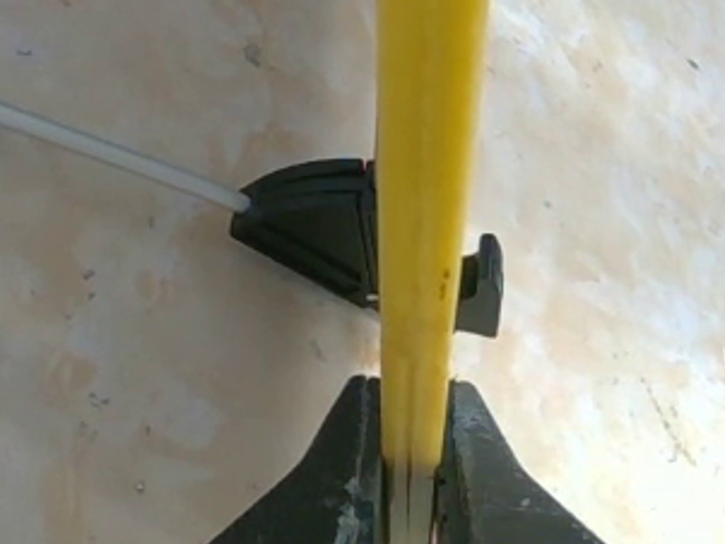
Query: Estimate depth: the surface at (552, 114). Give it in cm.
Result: Its depth is about 36.3 cm.
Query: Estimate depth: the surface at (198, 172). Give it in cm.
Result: Its depth is about 25.3 cm.
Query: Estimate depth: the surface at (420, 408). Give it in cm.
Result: Its depth is about 10.1 cm.
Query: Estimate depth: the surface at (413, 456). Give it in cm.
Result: Its depth is about 10.7 cm.
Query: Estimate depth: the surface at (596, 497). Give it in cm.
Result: Its depth is about 28.8 cm.
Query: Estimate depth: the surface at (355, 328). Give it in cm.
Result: Its depth is about 26.1 cm.
